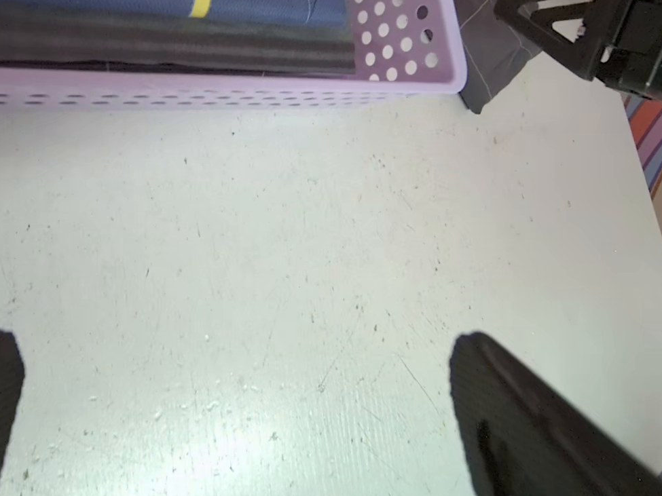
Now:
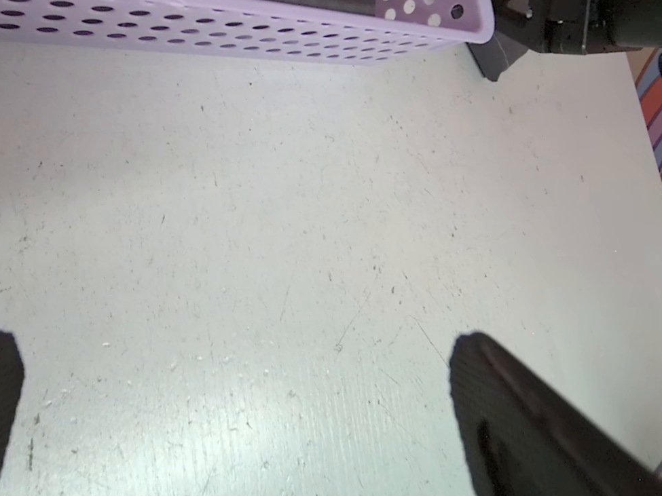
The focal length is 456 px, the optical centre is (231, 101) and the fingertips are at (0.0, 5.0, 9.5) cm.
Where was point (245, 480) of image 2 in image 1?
out of view
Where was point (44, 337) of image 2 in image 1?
[32, 394]
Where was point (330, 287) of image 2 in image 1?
[312, 328]
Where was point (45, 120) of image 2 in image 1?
[32, 185]
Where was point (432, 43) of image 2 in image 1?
[409, 93]
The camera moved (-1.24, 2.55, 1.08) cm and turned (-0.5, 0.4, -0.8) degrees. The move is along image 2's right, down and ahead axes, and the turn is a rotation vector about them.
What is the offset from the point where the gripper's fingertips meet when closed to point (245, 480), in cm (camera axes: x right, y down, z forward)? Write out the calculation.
Same point in image 1: out of view, so can't triangulate
Depth ≈ 21.9 cm
Right of the camera ≈ 0.7 cm
Down from the camera ≈ 17.1 cm
From the fingertips = (right, down, depth) - fingertips = (0.7, 17.1, 21.9) - (0.0, 5.0, 9.5) = (0.7, 12.1, 12.4) cm
Between the fingers? no
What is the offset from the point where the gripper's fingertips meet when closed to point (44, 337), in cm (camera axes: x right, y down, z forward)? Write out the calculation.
Same point in image 1: (32, 394)
Lens distortion: small, but non-square pixels can throw off triangulation
Depth ≈ 18.8 cm
Right of the camera ≈ -7.7 cm
Down from the camera ≈ 9.1 cm
From the fingertips = (right, down, depth) - fingertips = (-7.7, 9.1, 18.8) - (0.0, 5.0, 9.5) = (-7.7, 4.1, 9.3) cm
Between the fingers? no
